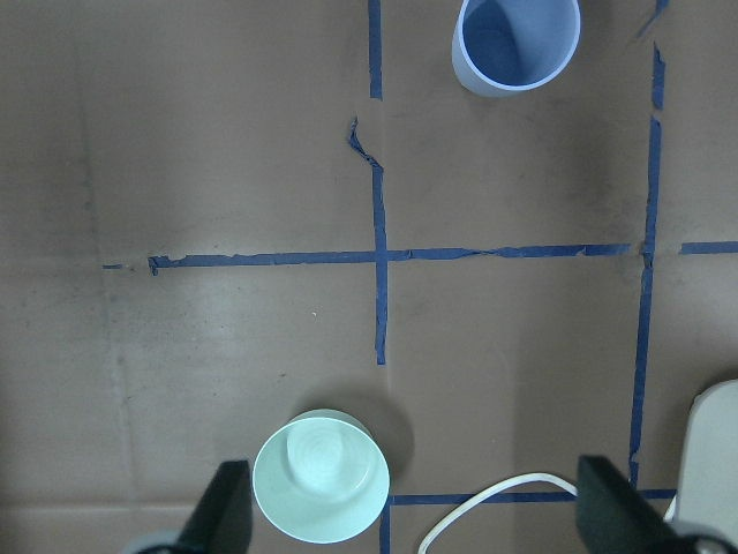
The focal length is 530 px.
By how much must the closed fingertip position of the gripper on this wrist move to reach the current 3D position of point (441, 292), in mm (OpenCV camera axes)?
(47, -43, 318)

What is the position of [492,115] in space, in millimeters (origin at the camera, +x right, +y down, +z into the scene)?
(99, -133, 451)

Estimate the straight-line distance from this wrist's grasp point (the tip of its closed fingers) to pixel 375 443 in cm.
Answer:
31.3

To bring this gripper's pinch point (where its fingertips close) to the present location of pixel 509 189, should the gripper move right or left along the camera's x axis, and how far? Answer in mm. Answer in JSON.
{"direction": "right", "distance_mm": 104}

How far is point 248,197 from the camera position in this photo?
46.4 centimetres

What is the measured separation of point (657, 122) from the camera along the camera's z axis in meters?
0.45

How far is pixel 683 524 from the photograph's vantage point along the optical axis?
505 mm

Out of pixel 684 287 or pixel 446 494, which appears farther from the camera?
pixel 446 494

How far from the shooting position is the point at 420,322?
19.01 inches

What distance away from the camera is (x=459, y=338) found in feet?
1.59

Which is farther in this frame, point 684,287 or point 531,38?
point 684,287

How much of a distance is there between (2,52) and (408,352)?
432mm

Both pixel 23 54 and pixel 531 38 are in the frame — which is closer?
pixel 531 38

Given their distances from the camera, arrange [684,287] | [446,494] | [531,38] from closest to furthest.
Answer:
[531,38] < [684,287] < [446,494]

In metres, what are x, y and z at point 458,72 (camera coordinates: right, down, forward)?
(0.062, -0.151, 0.401)

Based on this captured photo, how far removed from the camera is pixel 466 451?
1.656 ft

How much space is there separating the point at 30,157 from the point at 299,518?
39.8 centimetres

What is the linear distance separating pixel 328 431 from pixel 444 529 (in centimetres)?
15.1

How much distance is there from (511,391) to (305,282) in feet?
0.71

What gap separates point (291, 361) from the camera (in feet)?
1.61

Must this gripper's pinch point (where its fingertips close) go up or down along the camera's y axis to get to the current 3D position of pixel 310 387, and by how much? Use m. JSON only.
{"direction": "down", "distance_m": 0.046}

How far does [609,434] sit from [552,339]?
0.11 metres

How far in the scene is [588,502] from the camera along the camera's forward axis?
0.451 feet

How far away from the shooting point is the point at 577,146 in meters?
0.46

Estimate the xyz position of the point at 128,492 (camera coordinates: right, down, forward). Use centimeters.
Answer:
(-24.0, 21.2, 51.5)

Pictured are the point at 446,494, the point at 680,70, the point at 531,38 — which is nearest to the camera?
the point at 531,38

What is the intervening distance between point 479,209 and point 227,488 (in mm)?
376
